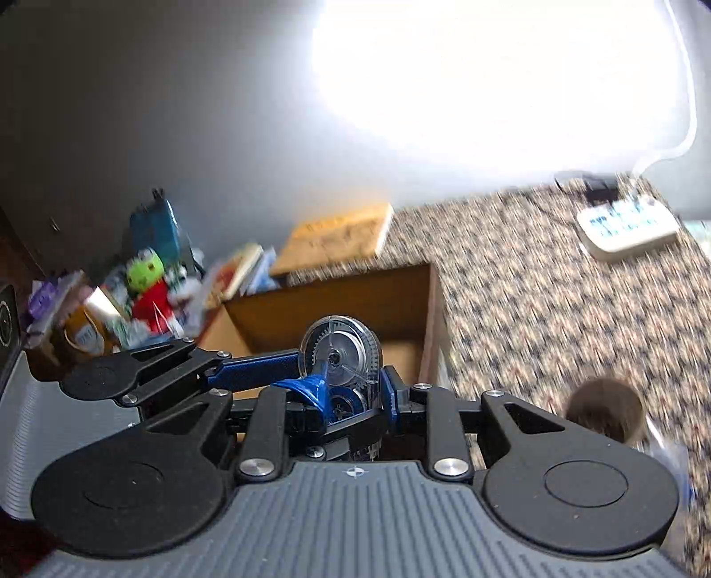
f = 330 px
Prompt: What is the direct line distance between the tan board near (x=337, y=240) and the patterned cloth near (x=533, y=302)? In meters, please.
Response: roughly 0.41m

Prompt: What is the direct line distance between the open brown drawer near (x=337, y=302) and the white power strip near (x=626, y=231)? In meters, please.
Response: roughly 0.42m

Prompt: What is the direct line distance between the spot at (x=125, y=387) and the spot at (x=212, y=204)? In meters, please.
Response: roughly 0.79m

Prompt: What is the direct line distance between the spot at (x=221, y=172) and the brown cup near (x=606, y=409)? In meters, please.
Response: roughly 0.86m

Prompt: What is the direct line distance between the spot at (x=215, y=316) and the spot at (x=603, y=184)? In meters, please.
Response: roughly 0.67m

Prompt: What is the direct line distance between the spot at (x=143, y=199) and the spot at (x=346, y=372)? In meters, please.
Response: roughly 1.02m

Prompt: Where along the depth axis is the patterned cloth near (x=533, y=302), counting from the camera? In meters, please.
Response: roughly 0.38m

